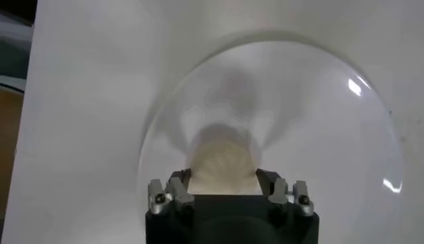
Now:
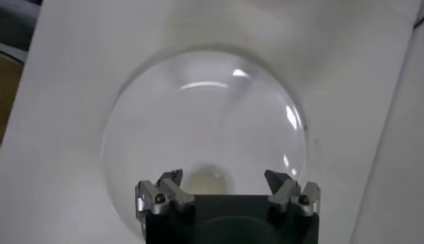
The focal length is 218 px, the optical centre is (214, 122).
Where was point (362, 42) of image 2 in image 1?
out of view
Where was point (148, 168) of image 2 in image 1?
hidden
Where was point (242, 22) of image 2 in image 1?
out of view
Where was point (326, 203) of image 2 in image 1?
out of view
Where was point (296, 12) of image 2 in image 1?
out of view
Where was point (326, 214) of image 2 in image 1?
out of view
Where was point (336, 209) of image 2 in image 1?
out of view
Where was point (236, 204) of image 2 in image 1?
on the gripper
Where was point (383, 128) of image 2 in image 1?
out of view
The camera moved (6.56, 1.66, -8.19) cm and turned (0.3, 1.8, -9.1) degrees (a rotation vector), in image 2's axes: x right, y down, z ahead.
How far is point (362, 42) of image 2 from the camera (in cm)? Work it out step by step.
Match in image 1: out of view, so can't triangulate
Estimated depth ≈ 38.3 cm
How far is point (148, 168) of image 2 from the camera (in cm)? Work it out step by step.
Match in image 1: hidden, so can't triangulate
Estimated depth ≈ 34.1 cm
